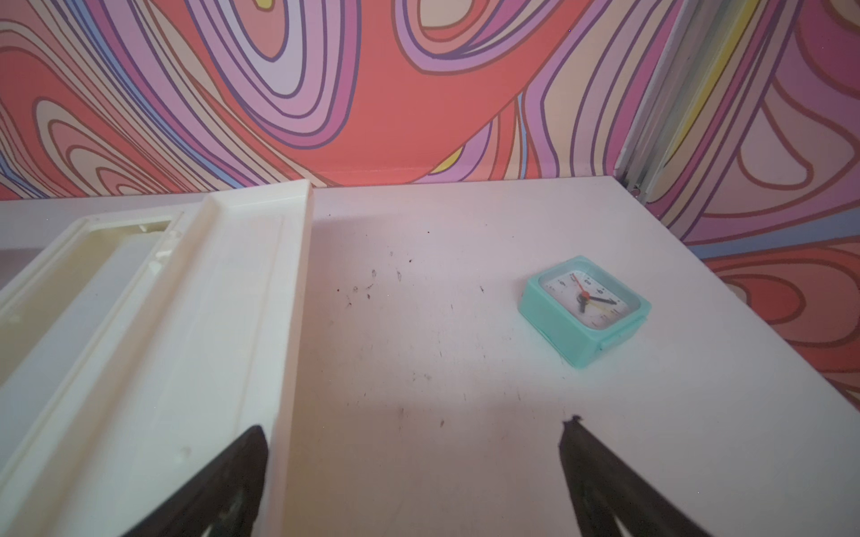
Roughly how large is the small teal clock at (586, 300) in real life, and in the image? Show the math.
True size ≈ 7.0 cm
Opposite edges: (546, 340), (612, 276)
Size in the image = sqrt((612 - 546)^2 + (340 - 276)^2) = 92 px
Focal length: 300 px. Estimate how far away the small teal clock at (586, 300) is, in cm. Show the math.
Distance from the camera = focal length * true size / size in the image = 300 * 7.0 / 92 = 22.8 cm
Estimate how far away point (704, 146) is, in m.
0.316
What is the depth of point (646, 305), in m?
0.210
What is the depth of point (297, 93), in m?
0.373
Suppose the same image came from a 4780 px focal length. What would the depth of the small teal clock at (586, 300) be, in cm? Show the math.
Distance from the camera = focal length * true size / size in the image = 4780 * 7.0 / 92 = 363.7 cm
